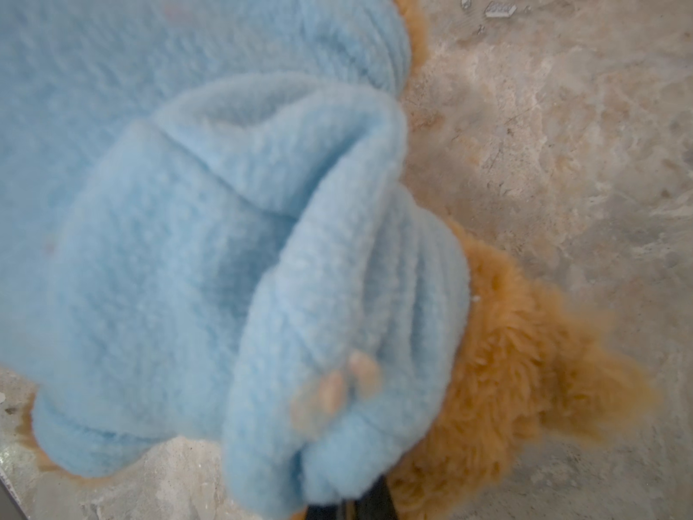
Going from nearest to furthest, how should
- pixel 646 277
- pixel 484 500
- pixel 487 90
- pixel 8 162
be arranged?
pixel 8 162 < pixel 484 500 < pixel 646 277 < pixel 487 90

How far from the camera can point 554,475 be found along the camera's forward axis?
139 millimetres

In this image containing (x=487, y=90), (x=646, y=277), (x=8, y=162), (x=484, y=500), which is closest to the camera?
(x=8, y=162)

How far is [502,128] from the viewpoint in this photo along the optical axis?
18.8cm

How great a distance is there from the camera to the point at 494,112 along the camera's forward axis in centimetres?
19.1

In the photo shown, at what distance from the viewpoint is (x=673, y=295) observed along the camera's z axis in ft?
0.509

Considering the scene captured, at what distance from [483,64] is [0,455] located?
378 millimetres

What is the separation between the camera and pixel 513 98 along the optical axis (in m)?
0.192

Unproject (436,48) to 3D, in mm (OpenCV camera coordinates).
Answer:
(60, -132, 207)

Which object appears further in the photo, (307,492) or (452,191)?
(452,191)

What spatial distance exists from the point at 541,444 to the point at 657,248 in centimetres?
11.8

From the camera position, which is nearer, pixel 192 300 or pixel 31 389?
pixel 192 300

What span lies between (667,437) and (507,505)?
84 millimetres

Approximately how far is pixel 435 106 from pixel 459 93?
0.018 meters

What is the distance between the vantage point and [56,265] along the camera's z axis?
51mm

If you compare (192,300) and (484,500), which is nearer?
(192,300)

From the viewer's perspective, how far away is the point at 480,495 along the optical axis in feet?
0.455

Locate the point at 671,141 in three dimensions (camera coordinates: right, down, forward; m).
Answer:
(0.188, -0.063, 0.176)

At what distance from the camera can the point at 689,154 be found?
0.569 ft

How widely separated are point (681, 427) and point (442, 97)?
0.687ft

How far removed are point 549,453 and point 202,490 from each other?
18.3 cm

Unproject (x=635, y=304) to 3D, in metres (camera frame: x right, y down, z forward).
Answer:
(0.153, 0.022, 0.156)

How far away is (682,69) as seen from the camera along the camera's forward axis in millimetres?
187
